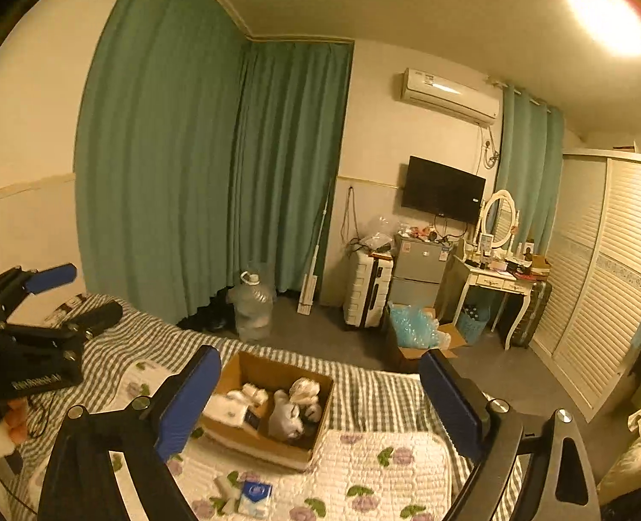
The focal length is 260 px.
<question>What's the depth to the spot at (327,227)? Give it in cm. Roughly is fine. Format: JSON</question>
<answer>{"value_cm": 224}</answer>
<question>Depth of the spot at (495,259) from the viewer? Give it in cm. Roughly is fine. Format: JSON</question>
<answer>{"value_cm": 189}</answer>
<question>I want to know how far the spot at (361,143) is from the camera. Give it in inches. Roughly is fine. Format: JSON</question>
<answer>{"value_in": 80}</answer>
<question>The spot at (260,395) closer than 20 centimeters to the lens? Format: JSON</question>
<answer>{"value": false}</answer>
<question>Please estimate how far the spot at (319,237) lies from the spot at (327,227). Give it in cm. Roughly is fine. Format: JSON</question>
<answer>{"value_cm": 12}</answer>
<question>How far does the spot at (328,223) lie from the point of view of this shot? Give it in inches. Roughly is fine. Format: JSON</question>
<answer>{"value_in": 88}</answer>
